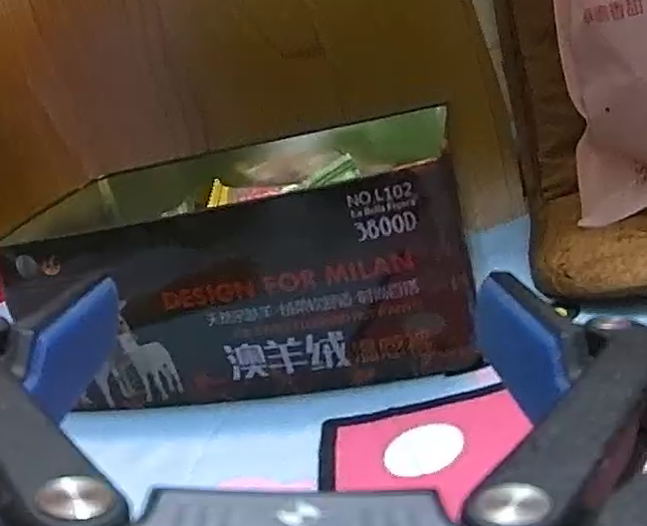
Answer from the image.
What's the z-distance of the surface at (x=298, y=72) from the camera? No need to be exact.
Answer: Seen from the camera, the surface at (x=298, y=72) lies at a depth of 422 mm.
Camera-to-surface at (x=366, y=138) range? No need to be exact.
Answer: The camera depth at the surface at (x=366, y=138) is 379 mm.
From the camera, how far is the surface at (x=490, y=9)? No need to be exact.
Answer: From where the picture was taken, the surface at (x=490, y=9) is about 395 mm away.
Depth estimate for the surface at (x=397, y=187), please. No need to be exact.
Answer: From the lens, the surface at (x=397, y=187) is about 258 mm away.
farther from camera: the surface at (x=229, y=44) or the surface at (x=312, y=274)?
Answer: Out of the surface at (x=229, y=44) and the surface at (x=312, y=274), the one further from the camera is the surface at (x=229, y=44).
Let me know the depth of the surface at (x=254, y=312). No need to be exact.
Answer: The surface at (x=254, y=312) lies at roughly 286 mm from the camera.
